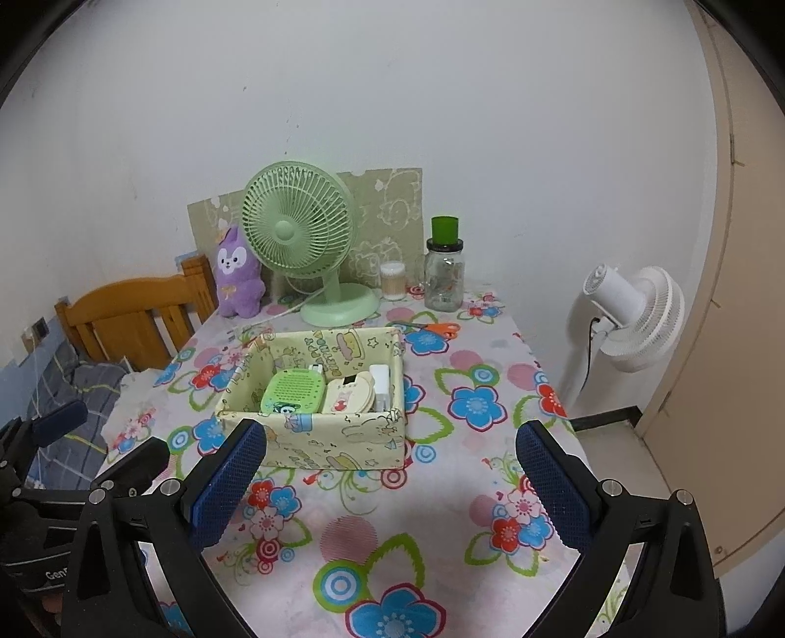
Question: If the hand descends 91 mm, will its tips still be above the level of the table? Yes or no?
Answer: Yes

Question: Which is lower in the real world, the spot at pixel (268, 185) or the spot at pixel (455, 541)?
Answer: The spot at pixel (455, 541)

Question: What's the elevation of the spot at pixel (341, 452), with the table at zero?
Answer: Around 47 mm

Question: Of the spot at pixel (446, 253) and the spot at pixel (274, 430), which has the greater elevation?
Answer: The spot at pixel (446, 253)

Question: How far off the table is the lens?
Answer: Around 301 mm

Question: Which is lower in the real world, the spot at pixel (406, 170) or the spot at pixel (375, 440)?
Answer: The spot at pixel (375, 440)

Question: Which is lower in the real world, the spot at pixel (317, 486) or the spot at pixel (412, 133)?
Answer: The spot at pixel (317, 486)

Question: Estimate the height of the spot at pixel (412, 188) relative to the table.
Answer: Around 231 mm

